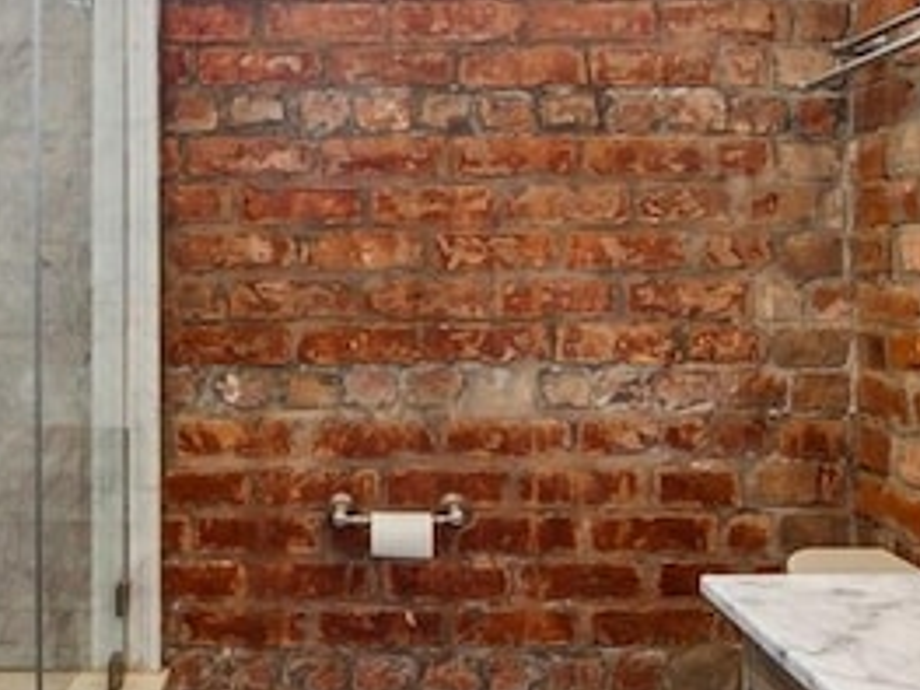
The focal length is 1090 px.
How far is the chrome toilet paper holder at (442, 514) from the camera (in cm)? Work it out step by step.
Edge pixels: (327, 511), (471, 511)
Physical span ≈ 24.7 cm
Span in pixels = 471 - 327 = 144 px
Depth = focal length × physical span / span in pixels = 1090 × 24.7 / 144 = 187.0 cm
